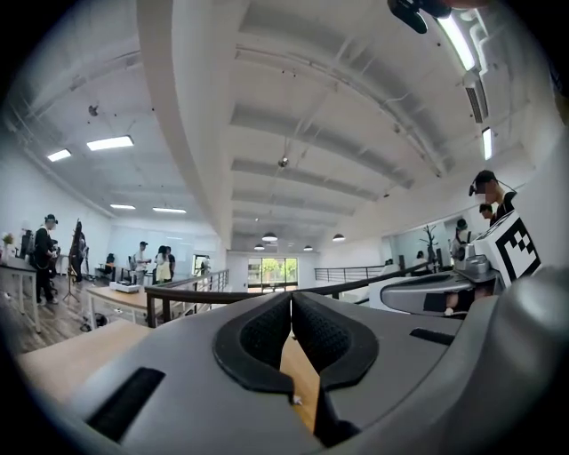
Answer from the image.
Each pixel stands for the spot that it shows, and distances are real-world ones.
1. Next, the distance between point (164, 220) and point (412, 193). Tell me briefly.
Straight line: 9.63 metres.
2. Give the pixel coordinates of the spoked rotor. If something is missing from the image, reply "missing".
missing
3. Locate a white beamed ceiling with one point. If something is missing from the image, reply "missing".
(293, 115)
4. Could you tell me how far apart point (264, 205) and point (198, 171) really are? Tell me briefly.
roughly 3.91 metres
